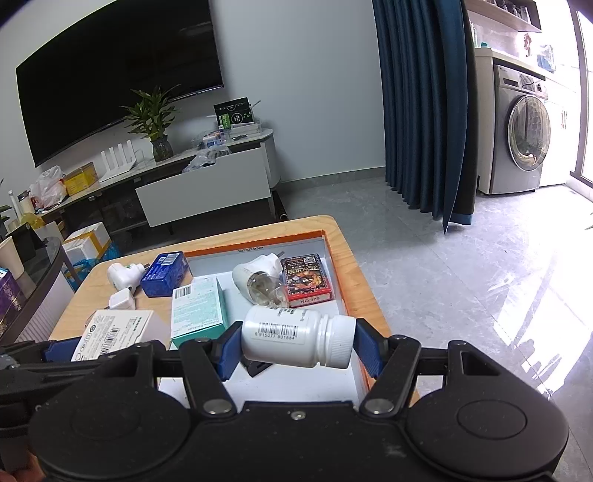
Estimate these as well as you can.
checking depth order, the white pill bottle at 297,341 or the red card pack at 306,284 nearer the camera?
the white pill bottle
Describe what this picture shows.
A black gripper with blue pads holds a white bottle above a wooden table with a tray and several small boxes, in a room with a television, a dark blue curtain and a washing machine.
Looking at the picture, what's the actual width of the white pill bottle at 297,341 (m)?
about 0.027 m
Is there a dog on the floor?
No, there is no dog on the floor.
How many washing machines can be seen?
One washing machine
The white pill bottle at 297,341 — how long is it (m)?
about 0.050 m
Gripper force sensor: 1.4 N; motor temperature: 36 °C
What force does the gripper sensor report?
The gripper force sensor reports 1.4 N.
